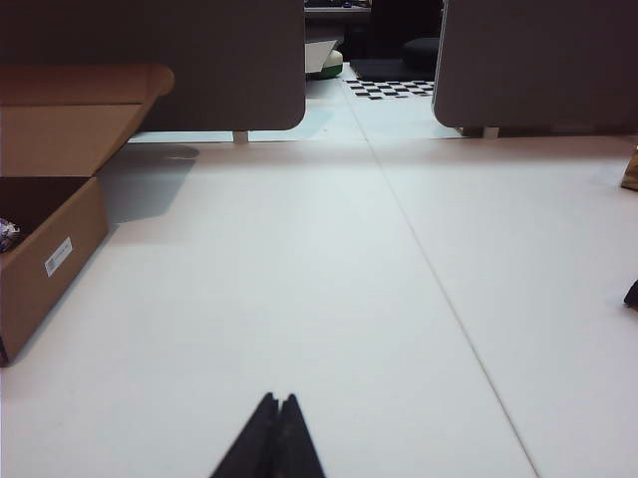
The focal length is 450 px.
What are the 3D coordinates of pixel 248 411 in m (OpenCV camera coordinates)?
(-0.046, 0.106, 0.276)

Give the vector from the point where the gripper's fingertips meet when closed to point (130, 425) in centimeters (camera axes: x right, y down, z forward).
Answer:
(-10.5, 7.3, 17.1)

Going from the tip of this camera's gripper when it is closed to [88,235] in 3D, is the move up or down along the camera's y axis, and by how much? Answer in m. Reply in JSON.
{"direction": "up", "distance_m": 0.039}

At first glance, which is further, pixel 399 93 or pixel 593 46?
pixel 399 93

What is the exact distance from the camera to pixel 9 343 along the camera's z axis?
301 millimetres

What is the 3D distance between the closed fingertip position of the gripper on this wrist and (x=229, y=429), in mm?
191

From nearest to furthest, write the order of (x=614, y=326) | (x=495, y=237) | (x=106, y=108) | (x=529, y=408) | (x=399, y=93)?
1. (x=529, y=408)
2. (x=614, y=326)
3. (x=495, y=237)
4. (x=106, y=108)
5. (x=399, y=93)

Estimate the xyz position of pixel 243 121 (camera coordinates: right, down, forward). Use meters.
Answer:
(-0.122, -0.175, 0.686)

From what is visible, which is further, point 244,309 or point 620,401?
point 244,309

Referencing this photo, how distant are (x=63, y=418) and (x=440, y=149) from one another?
1.925 ft

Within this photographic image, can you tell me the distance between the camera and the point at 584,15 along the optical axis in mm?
647

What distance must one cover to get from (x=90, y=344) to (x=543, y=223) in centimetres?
44.6

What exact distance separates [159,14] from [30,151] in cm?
25.7

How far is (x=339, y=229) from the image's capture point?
47.5 cm

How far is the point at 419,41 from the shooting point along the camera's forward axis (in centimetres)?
121.9

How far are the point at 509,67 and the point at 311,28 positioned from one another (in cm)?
311.4

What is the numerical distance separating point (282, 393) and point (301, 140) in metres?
0.501

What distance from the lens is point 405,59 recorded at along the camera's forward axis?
47.43 inches

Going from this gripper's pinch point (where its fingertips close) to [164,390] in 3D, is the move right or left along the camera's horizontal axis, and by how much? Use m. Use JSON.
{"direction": "left", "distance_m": 0.092}

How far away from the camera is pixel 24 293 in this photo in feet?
1.043

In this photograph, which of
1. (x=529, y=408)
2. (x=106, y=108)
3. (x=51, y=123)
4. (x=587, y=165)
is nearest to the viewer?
(x=529, y=408)

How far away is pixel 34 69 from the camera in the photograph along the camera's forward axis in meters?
0.584

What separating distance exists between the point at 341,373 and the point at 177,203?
31.2 centimetres

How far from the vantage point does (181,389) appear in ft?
0.951

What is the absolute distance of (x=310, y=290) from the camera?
0.383m

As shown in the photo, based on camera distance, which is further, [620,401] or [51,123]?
[51,123]

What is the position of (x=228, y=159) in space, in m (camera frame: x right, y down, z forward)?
(-0.137, -0.111, 0.646)
